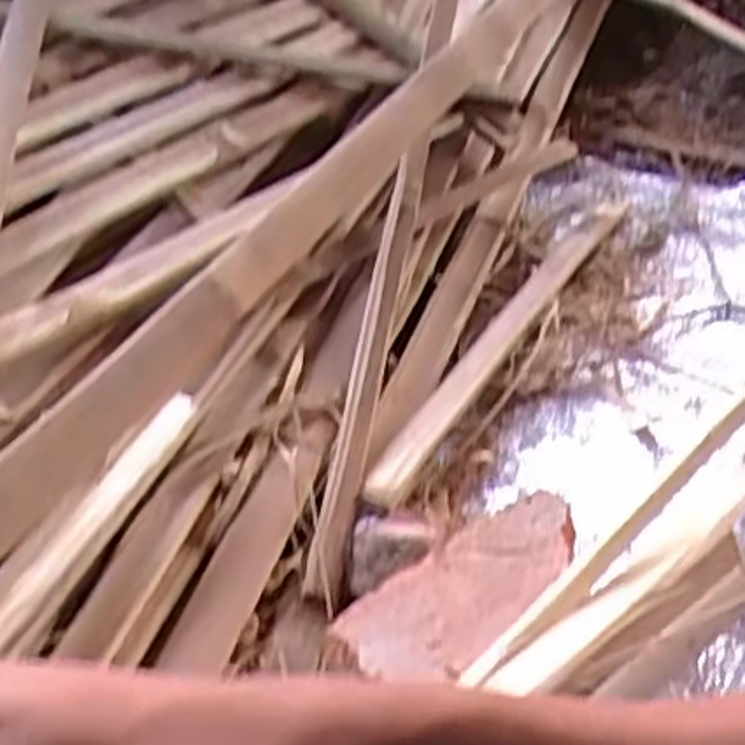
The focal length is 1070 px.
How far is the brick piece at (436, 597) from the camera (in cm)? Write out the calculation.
Edges: (358, 670), (573, 523)
Physical span ≈ 14.0 cm
Apparent span = √((573 − 358)² + (670 − 523)²) = 260 px
Distance from the camera = focal length × physical span ÷ apparent span = 1070 × 14.0 ÷ 260 = 57.6 cm
